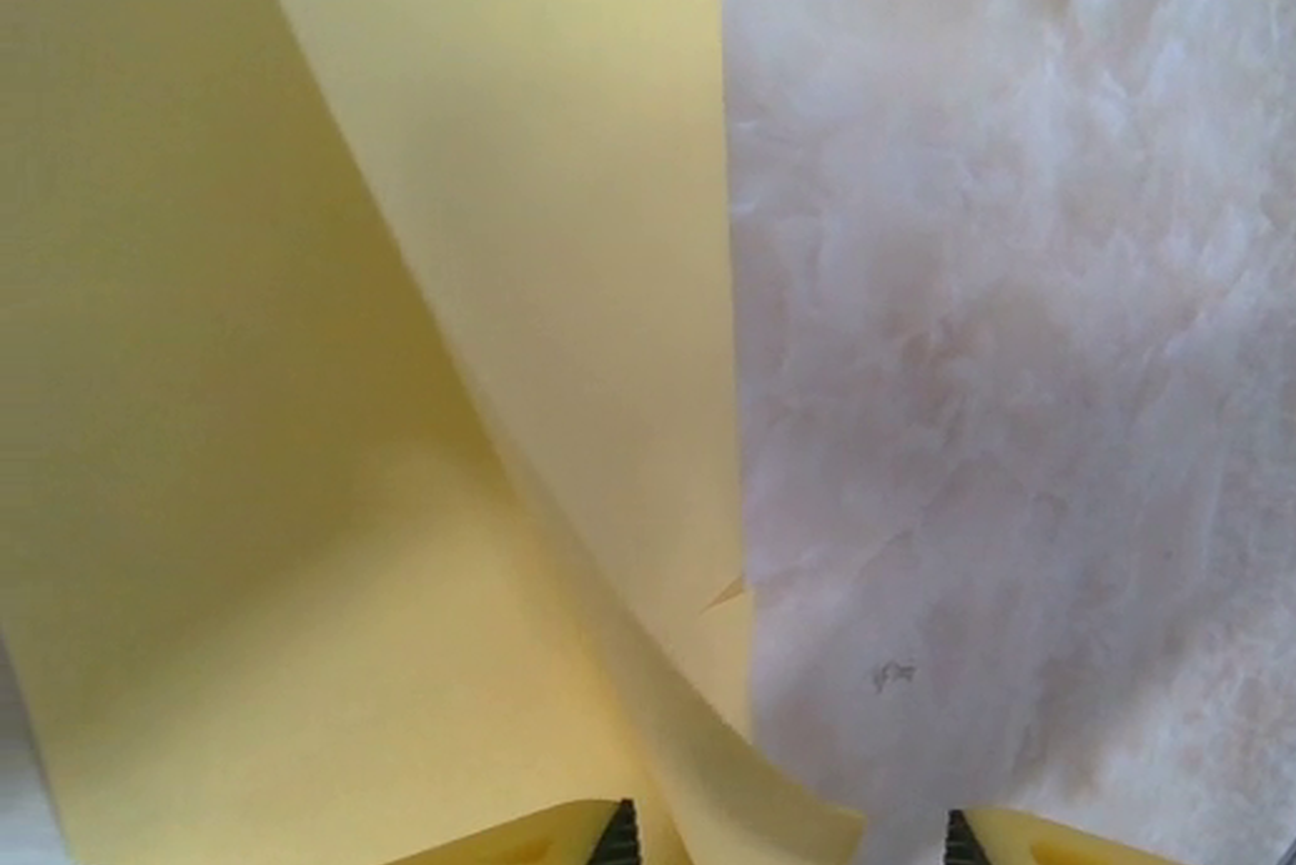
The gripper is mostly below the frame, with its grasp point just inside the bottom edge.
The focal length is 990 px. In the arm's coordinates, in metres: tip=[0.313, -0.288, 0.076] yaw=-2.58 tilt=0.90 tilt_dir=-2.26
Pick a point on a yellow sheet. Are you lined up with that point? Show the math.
Yellow sheet: at (309, 653)
Where the gripper would land, going straight down: (452, 690)
Offset right in the image: about -0.018 m
Offset up in the image: about 0.010 m
Image right, in the arm's axes = (cos(yaw), sin(yaw)) = (cos(-2.58), sin(-2.58)) = (-0.846, -0.533)
Image up, in the arm's axes = (-sin(yaw), cos(yaw)) = (0.533, -0.846)
Move = offset right * image right + offset up * image up = -0.018 * (-0.846, -0.533) + 0.010 * (0.533, -0.846) = (0.021, 0.001) m
New position = tip + move = (0.313, -0.288) + (0.021, 0.001) = (0.334, -0.287) m
Distance to move = sqrt(0.021^2 + 0.001^2) = 0.021 m
Lined up (within 0.02 m)? 0.021 >= 0.02, so no
